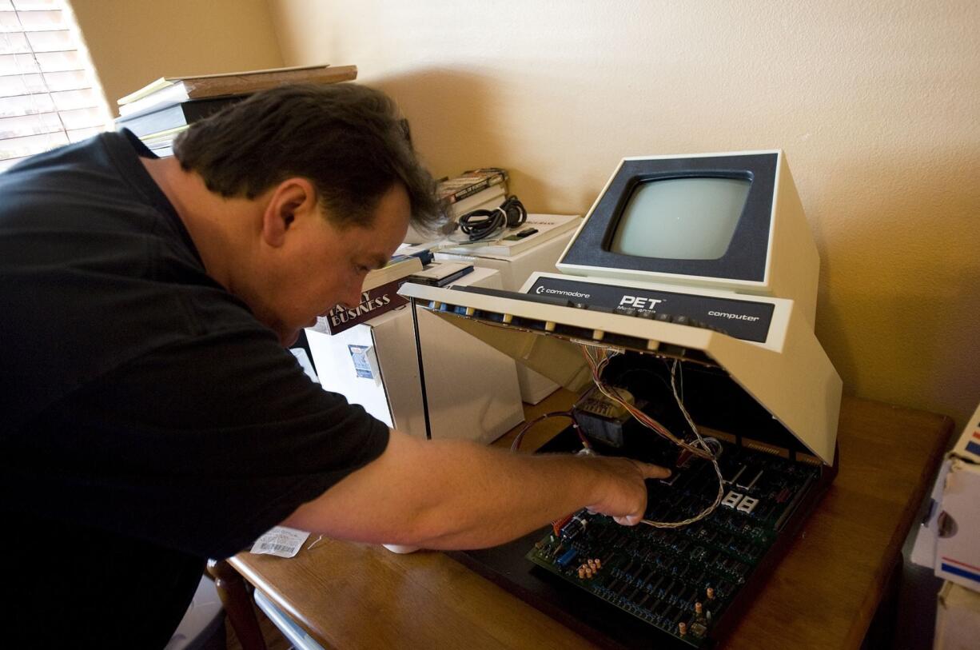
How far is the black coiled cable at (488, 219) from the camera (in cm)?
139.0
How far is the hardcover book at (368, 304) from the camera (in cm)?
106.9
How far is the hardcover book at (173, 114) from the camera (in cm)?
148.6
